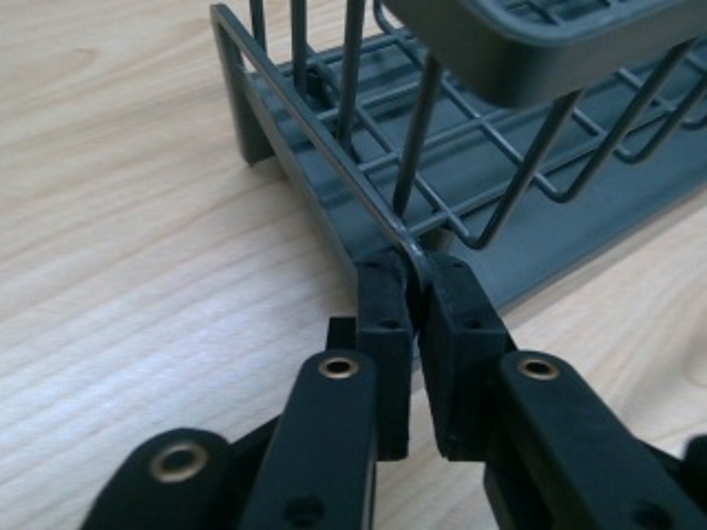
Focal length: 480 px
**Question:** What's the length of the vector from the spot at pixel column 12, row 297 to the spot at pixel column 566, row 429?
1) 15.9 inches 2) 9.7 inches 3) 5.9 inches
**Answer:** 3)

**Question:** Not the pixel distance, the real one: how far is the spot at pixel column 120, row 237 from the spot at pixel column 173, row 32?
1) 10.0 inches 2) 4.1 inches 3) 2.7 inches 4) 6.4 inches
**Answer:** 2)

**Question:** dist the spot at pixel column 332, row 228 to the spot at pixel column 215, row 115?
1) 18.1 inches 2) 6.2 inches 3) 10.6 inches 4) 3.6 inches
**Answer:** 4)

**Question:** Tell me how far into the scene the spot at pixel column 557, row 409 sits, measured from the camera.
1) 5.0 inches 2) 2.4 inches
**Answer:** 2)

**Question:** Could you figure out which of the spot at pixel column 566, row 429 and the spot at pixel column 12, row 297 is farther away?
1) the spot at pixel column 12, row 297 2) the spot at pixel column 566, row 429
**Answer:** 1)

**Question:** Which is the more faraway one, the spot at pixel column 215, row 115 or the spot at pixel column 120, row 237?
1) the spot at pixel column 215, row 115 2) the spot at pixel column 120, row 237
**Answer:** 1)

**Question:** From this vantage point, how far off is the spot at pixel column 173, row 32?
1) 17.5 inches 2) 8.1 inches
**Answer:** 2)

